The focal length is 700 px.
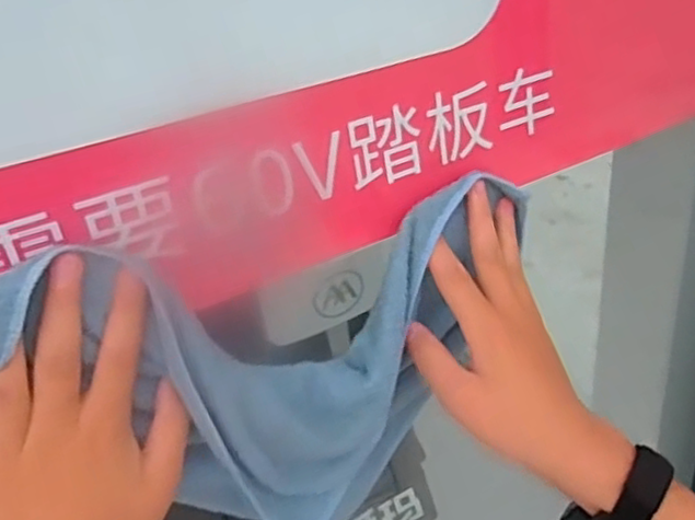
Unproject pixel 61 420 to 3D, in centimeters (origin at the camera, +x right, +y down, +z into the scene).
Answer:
(-13.8, 7.6, 38.3)

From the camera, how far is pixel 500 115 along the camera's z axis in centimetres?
46.5

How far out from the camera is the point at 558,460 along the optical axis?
1.356ft

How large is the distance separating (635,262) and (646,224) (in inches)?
2.42

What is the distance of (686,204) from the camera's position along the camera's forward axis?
776mm

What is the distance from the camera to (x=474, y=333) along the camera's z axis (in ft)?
1.43

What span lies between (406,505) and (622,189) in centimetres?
68.6

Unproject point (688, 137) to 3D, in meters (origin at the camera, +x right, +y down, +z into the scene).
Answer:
(0.388, -0.140, 0.730)

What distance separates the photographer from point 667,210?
2.657 ft

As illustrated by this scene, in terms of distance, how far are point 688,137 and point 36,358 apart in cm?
66.9

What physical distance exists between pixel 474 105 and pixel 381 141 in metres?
0.07

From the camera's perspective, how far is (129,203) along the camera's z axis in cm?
38.7

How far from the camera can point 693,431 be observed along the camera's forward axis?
86.0cm

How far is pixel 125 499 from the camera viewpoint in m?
0.39

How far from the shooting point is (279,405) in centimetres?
42.6

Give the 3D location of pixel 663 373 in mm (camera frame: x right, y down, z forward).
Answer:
(425, 148, 899)
